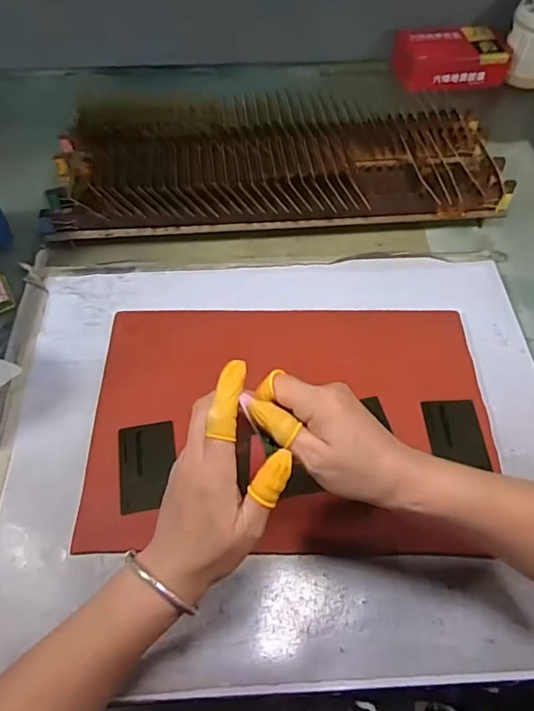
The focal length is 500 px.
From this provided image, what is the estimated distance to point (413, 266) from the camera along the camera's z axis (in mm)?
619

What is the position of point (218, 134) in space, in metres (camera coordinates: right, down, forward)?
(-0.059, -0.273, 0.625)

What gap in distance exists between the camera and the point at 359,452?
30.3 cm

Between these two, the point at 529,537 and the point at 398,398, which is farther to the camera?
the point at 398,398

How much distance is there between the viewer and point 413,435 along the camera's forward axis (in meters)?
0.49

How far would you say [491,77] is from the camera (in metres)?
0.83

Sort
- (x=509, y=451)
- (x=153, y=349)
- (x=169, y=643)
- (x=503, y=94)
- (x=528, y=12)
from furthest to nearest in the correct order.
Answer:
(x=503, y=94), (x=528, y=12), (x=153, y=349), (x=509, y=451), (x=169, y=643)

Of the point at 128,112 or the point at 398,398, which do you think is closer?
the point at 398,398

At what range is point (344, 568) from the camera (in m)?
0.43

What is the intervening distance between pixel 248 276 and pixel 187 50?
0.90 metres

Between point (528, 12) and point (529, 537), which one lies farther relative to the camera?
point (528, 12)

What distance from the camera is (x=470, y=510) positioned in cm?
31.0

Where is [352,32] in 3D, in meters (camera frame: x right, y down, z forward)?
(0.218, -0.819, 1.281)

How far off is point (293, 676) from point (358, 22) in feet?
4.63

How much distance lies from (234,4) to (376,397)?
1149 mm

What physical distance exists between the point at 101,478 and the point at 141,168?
0.35 m

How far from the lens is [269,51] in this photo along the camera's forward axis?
1288mm

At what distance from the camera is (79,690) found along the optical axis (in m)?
0.30

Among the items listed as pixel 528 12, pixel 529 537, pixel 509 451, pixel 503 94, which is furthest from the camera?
pixel 503 94

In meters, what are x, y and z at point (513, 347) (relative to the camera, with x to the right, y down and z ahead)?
(0.272, -0.008, 0.556)

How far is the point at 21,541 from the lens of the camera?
44.8 centimetres

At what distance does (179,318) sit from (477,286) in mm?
352

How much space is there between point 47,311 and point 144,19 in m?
0.92
